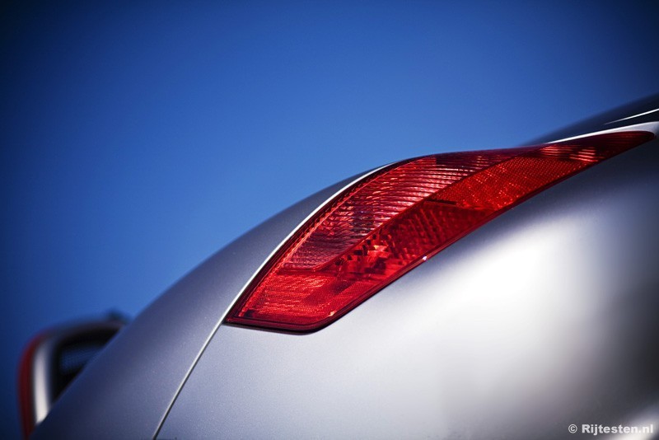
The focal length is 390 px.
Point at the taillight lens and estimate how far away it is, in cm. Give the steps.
Position in the image: (404, 227)
Endpoints: (226, 319), (651, 134)
Apparent size = sqrt((651 - 226)**2 + (319 - 134)**2) = 464 px
Actual size ~ 48.0 cm
Distance from the camera = focal length * actual size / apparent size = 390 * 48.0 / 464 = 40.3 cm
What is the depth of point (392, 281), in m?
0.384
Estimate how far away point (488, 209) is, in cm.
38.8
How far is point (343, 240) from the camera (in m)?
0.410
